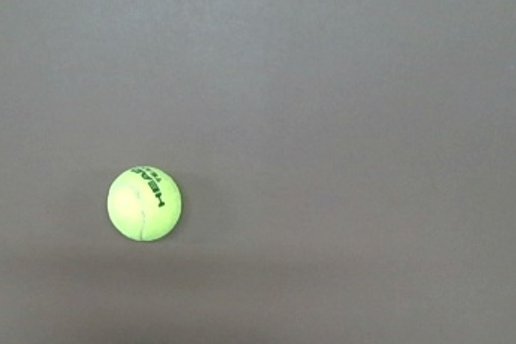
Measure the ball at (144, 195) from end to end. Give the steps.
Actual size ~ 6.5 cm
Edges: (144, 166), (144, 241)
Apparent size = 241 - 166 = 75 px
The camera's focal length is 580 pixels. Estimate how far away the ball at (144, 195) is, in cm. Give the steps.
Depth = focal length * actual size / apparent size = 580 * 6.5 / 75 = 50.3 cm
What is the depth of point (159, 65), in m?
0.522
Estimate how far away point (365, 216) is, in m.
0.551
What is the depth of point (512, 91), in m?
0.523
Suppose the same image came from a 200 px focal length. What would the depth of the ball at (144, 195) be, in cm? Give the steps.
Depth = focal length * actual size / apparent size = 200 * 6.5 / 75 = 17.3 cm
